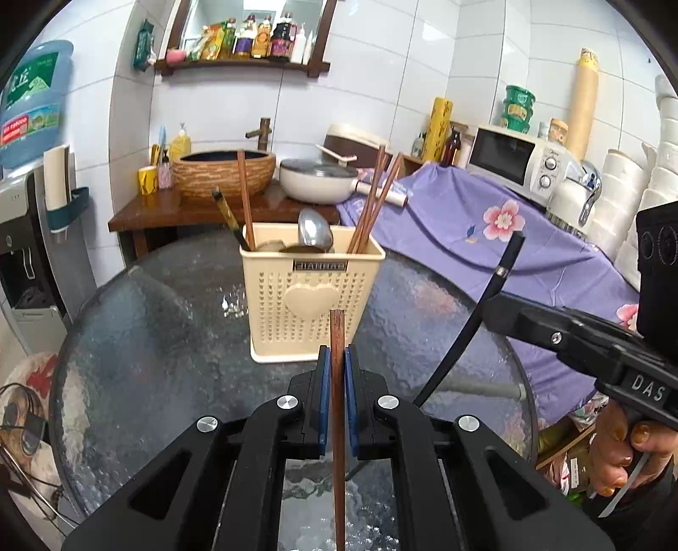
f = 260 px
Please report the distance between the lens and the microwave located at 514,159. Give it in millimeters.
742 mm.

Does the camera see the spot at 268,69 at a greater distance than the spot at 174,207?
Yes.

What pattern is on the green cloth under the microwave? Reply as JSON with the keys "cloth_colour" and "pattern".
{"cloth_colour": "purple, not green", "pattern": "pink flowers"}

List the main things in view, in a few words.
Gripper, chopsticks, utensil basket, glass table, microwave, pan, water bottle, bottles on shelf

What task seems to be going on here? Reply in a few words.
Picking up or placing a chopstick

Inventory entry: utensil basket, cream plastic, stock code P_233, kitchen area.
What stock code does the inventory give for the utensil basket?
The stock code for the utensil basket is P_233.

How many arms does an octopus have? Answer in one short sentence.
An octopus has eight arms.

